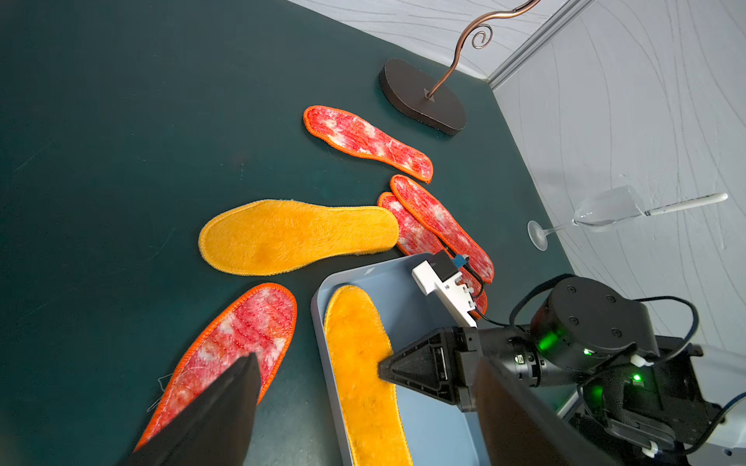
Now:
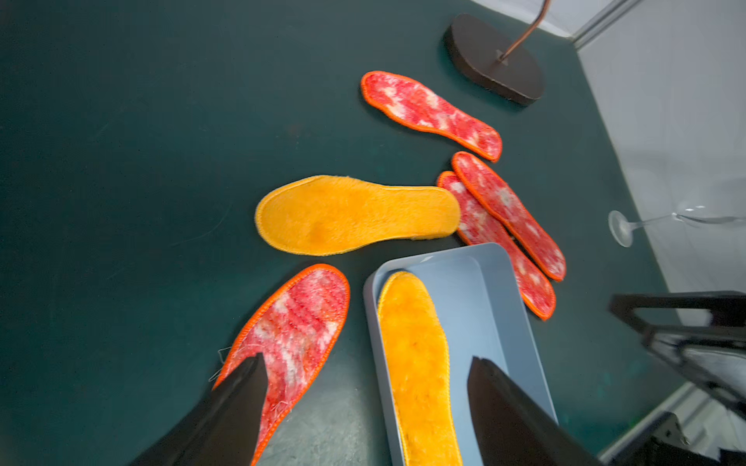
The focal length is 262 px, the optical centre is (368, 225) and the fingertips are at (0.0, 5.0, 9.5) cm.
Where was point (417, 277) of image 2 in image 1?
[362, 289]
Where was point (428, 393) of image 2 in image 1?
[375, 399]
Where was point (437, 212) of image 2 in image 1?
[378, 228]
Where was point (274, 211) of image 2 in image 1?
[218, 235]
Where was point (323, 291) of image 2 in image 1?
[270, 308]
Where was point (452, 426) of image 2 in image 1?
[400, 428]
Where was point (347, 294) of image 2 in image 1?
[295, 309]
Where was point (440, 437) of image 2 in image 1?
[389, 440]
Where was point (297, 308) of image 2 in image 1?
[243, 328]
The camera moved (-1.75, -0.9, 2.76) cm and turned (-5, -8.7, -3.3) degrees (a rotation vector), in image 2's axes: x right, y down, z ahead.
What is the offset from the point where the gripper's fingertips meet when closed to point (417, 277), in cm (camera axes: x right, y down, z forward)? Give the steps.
In image 1: (362, 289)
Lens distortion: small
With the camera's turn undone = (362, 289) rotated by (5, 8.7, 3.3) degrees = (399, 266)
Disparity in x = 399 − 417 = -18 px
Pixels from centre = 399 − 368 = 31 px
Depth = (focal length × move right − pixels from centre × move ahead) ÷ disparity = (262 × (-1.75) − 31 × 2.76) ÷ (-18) = (-458.5 − 85.56) ÷ (-18) = -544.06 ÷ (-18) = 30.2 cm
Right of the camera ≈ 5.6 cm
Down from the camera ≈ 5.6 cm
Offset = (right, down, depth) − fingertips = (5.6, 5.6, 30.2) − (0.0, 5.0, 9.5) = (5.6, 0.6, 20.7) cm
Is that point where the fingertips would close? no
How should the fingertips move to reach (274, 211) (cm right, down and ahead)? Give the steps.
In image 1: (218, 235)
Lens distortion: small
With the camera's turn undone = (218, 235) rotated by (5, 8.7, 3.3) degrees = (267, 205)
Disparity in x = 267 − 274 = -7 px, too small to triangulate
Depth ≈ 25.0 cm
Right of the camera = (x − centre x) × depth ÷ focal length = (274 − 368) × 25.0 ÷ 262 = -9.0 cm
Down from the camera = (y − centre y) × depth ÷ focal length = (211 − 225) × 25.0 ÷ 262 = -1.3 cm
Offset = (right, down, depth) − fingertips = (-9.0, -1.3, 25.0) − (0.0, 5.0, 9.5) = (-9.0, -6.3, 15.5) cm
Is that point where the fingertips would close? no
